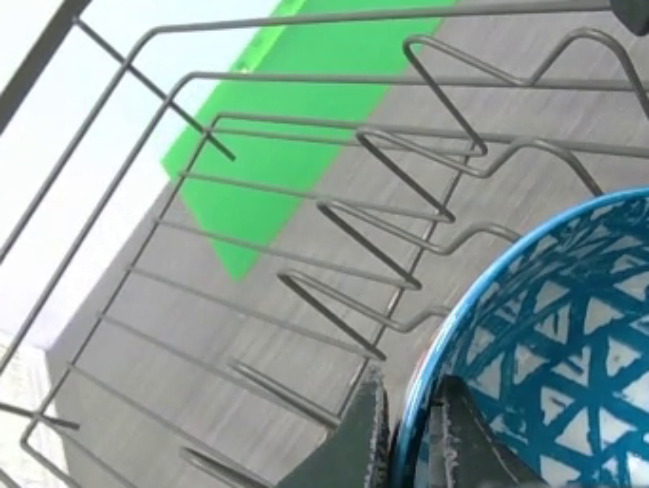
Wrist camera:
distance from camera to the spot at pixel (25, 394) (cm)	63
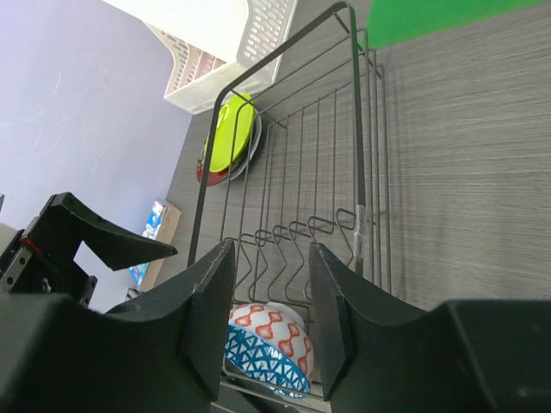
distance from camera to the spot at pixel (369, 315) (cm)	7
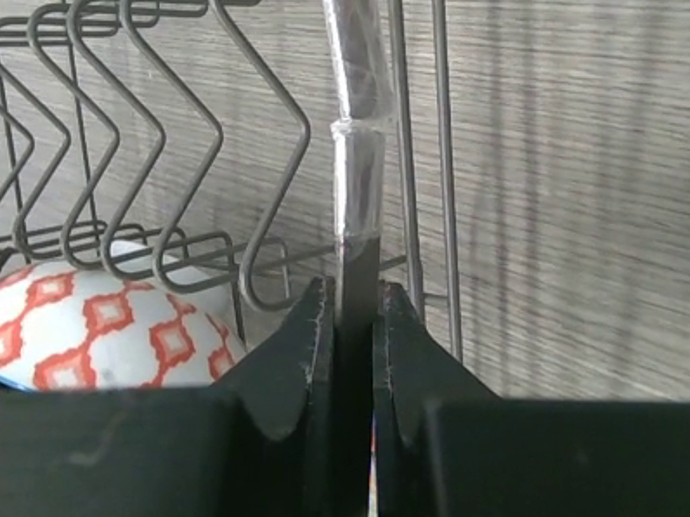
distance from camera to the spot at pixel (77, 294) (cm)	21
